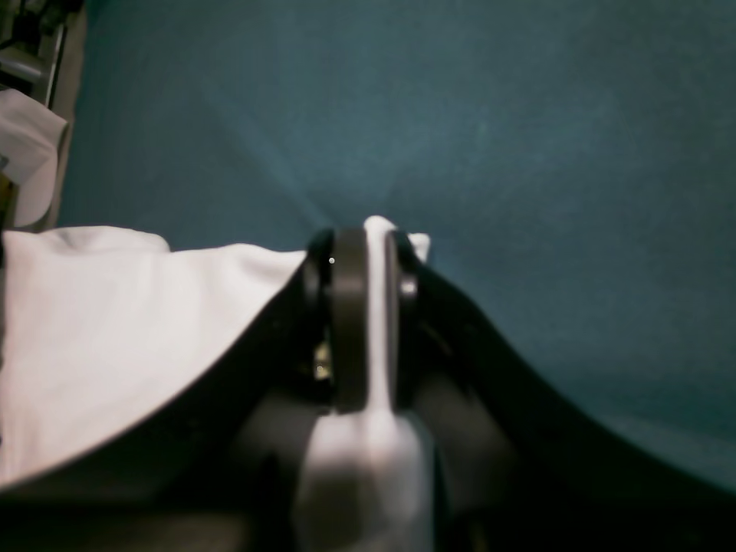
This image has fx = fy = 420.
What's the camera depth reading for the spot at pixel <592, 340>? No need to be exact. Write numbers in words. Ten centimetres.
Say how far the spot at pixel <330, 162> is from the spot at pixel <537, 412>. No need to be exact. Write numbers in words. Thirteen centimetres.
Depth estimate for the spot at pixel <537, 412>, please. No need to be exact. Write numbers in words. Six centimetres.
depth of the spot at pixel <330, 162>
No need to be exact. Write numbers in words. Seventeen centimetres.
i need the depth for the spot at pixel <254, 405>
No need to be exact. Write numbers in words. Six centimetres.
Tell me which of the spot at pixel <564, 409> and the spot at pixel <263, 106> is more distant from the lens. The spot at pixel <263, 106>.
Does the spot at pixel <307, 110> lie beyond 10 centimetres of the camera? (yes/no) Yes.
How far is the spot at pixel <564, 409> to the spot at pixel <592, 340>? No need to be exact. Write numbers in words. Four centimetres.
